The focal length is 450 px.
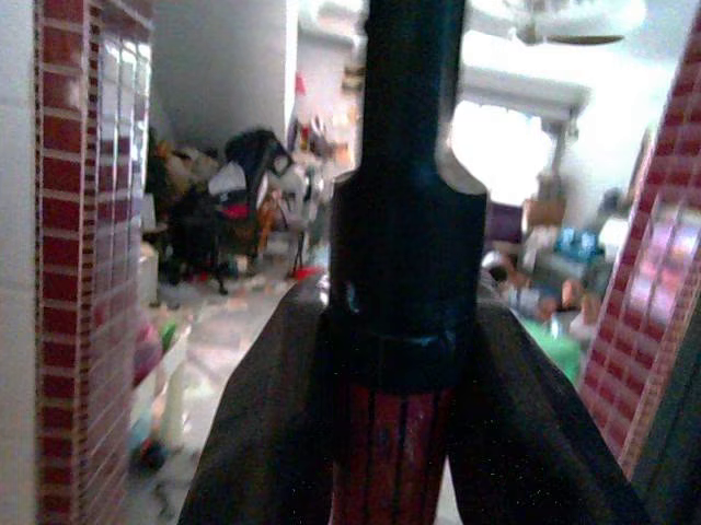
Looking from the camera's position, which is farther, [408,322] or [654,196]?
[654,196]

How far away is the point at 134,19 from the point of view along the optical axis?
632 millimetres

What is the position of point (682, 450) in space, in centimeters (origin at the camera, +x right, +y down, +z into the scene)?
(55.3, 32.0, 75.1)

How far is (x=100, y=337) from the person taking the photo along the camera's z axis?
0.654 metres

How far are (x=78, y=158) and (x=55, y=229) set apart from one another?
101 millimetres

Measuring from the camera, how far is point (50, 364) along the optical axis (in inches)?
24.72

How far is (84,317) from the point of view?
616 millimetres

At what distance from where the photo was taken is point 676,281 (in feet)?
2.357

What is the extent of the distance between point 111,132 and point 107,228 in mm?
132

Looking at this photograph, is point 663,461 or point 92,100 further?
point 663,461

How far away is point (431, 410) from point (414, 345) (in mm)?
13

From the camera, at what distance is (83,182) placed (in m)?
0.573

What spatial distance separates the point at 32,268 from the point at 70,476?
32.0cm

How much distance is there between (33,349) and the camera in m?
0.625

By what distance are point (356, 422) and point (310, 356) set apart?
0.052ft

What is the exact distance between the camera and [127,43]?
0.619 metres

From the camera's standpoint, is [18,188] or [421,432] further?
[18,188]

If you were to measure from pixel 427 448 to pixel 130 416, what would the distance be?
3.027ft

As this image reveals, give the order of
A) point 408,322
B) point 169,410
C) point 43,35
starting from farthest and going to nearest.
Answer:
point 169,410, point 43,35, point 408,322

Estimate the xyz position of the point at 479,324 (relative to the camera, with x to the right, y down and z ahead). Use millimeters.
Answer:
(19, 10, 68)

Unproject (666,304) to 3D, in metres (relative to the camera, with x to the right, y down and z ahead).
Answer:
(0.512, 0.072, 0.729)

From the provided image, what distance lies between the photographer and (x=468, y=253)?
63 mm

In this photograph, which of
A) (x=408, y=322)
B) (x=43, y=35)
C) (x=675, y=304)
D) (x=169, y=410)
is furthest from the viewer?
(x=169, y=410)
